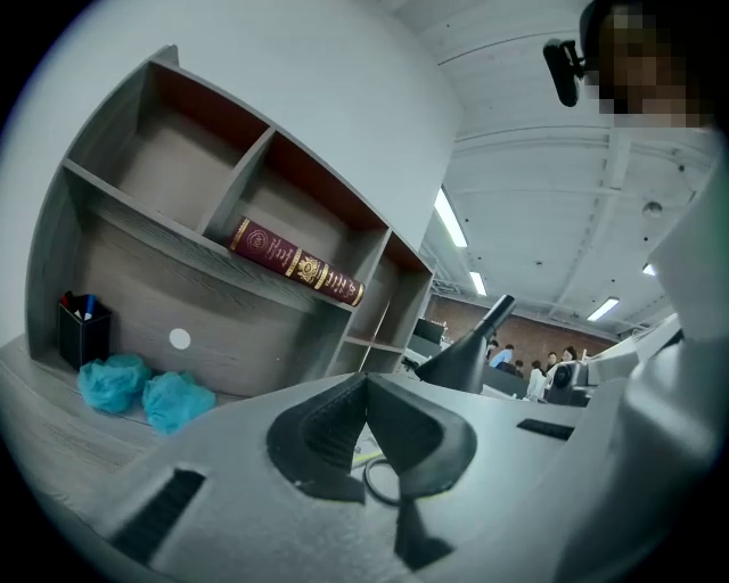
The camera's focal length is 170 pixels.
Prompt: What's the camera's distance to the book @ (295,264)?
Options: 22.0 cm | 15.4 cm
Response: 22.0 cm

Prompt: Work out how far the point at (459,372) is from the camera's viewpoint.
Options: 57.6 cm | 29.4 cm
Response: 29.4 cm

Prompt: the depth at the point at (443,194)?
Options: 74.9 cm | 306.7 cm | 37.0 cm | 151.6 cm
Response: 151.6 cm

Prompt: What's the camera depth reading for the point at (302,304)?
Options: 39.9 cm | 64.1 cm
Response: 39.9 cm

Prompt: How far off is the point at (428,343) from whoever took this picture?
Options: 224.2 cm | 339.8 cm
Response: 224.2 cm

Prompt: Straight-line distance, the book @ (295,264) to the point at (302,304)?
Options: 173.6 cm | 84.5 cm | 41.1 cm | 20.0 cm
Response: 20.0 cm

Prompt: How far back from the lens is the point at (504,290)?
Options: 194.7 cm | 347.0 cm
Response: 347.0 cm

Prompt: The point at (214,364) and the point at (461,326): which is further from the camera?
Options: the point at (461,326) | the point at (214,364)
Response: the point at (461,326)

